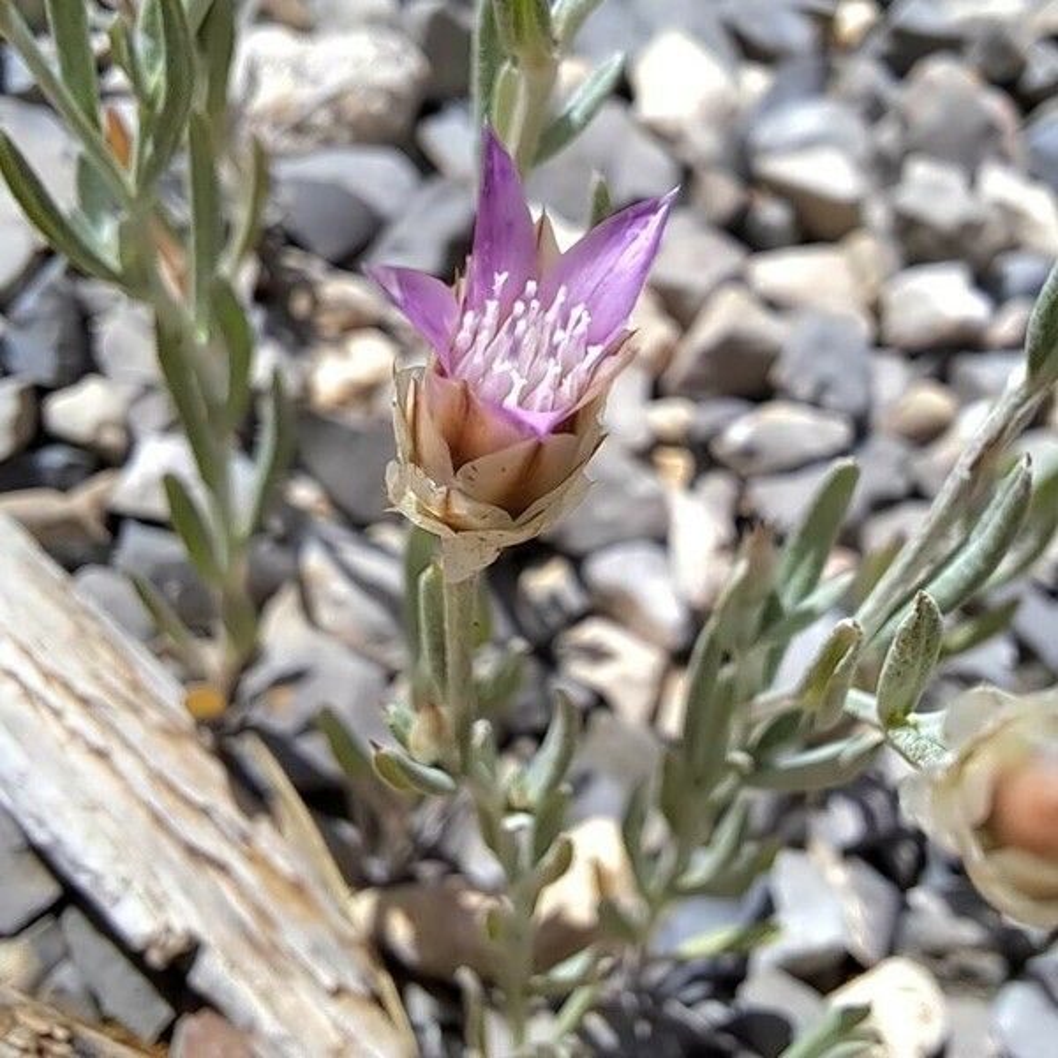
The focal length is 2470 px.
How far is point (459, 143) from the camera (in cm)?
20.2
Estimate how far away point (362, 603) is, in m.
0.165
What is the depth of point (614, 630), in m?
0.173
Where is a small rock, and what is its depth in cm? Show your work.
Position in the image: (328, 85)
Endpoints: (235, 85), (424, 85)
Size in pixels = 424 - 235 = 189 px
Actual size ≈ 1.5 cm
Depth = focal length · actual size / size in pixels = 2470 · 1.5 / 189 = 19.6 cm
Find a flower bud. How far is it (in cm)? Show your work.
Position in the image: (514, 369)
Endpoints: (447, 573), (549, 224)
Size in pixels = √((549 - 447)² + (573 - 224)²) = 364 px
Actual size ≈ 1.5 cm
Depth = focal length · actual size / size in pixels = 2470 · 1.5 / 364 = 10.2 cm
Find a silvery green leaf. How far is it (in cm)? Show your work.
Position in the image: (203, 217)
Endpoints: (201, 115), (207, 332)
Size in pixels = √((207 - 201)² + (332 - 115)²) = 217 px
Actual size ≈ 1.2 cm
Depth = focal length · actual size / size in pixels = 2470 · 1.2 / 217 = 13.7 cm
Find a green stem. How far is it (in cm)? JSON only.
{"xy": [461, 662], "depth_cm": 11.2}
